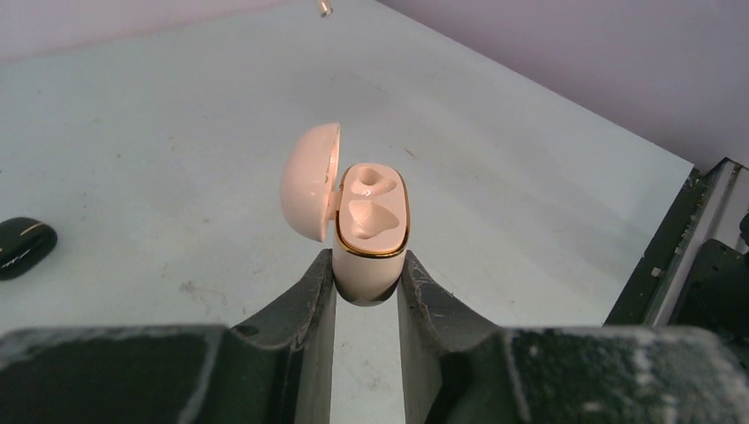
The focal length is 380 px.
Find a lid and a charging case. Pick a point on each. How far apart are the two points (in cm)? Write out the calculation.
Lid: at (310, 171), depth ≈ 10.1 cm
Charging case: at (365, 208), depth ≈ 11.8 cm
Gap across the image ≈ 1.7 cm
Depth gap = 11.8 - 10.1 = 1.7 cm
Total distance = √(gap across the image² + depth gap²) = √(1.7² + 1.7²) = 2.4 cm
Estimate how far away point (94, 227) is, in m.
0.334
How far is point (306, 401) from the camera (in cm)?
6.9
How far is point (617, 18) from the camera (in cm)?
54.8
